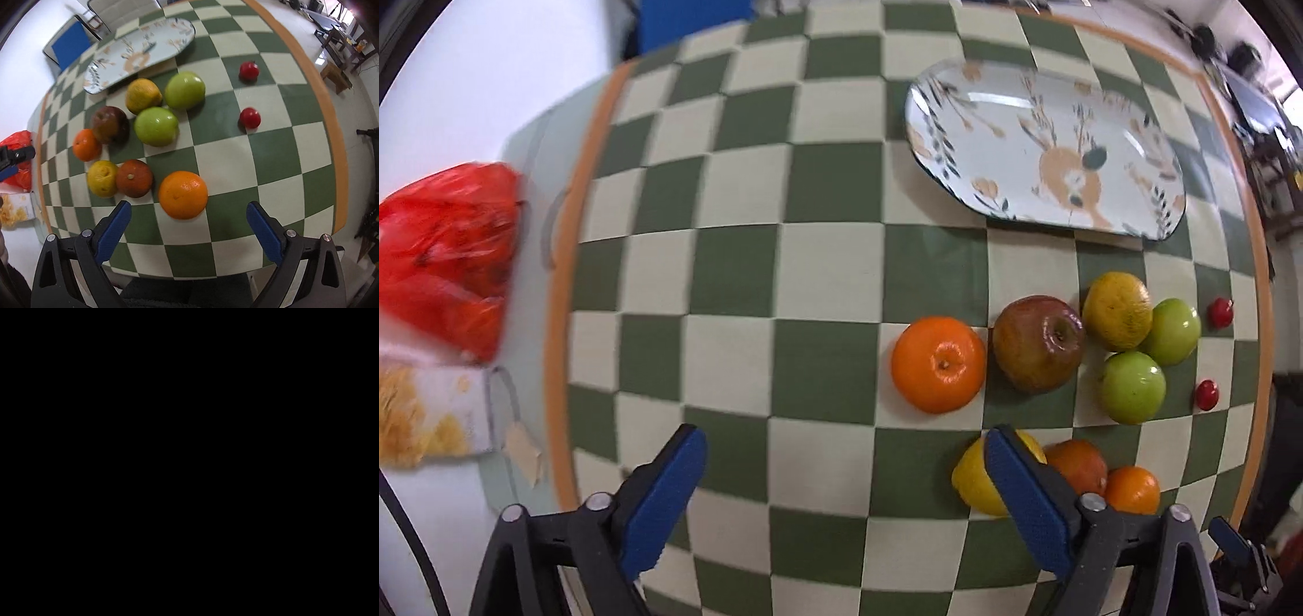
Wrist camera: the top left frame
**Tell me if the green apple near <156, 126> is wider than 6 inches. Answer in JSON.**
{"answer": false}

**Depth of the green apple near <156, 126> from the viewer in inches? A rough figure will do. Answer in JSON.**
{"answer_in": 7}

